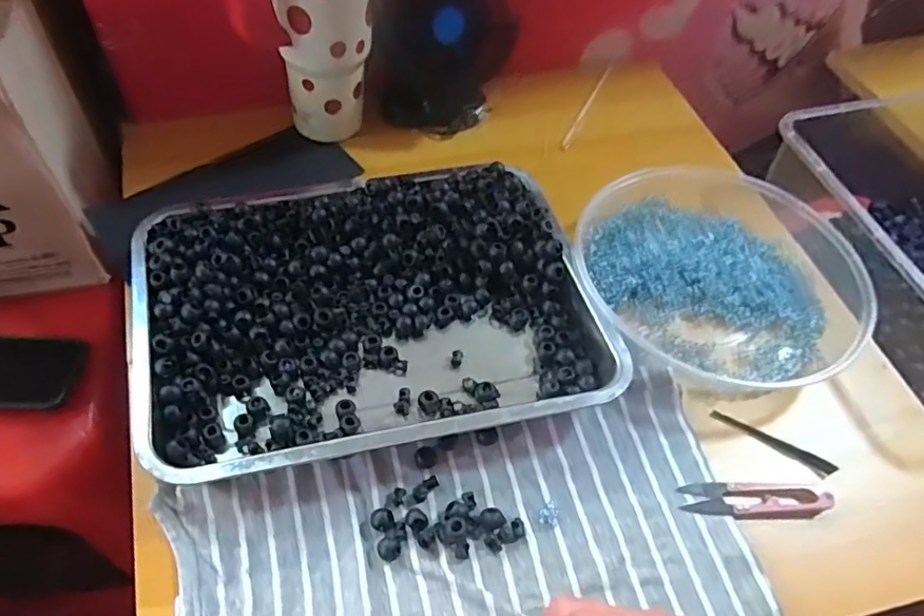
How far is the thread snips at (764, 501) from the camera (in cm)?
42.4
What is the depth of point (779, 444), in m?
0.443
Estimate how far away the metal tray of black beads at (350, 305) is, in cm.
47.2
